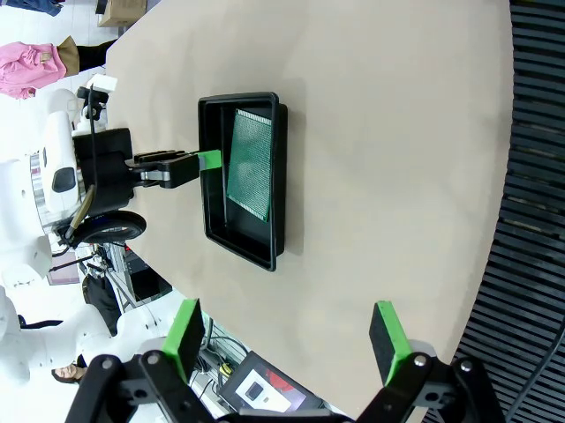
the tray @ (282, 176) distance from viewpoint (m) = 0.324
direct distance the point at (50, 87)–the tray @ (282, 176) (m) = 3.274
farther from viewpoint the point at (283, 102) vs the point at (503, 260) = point at (283, 102)
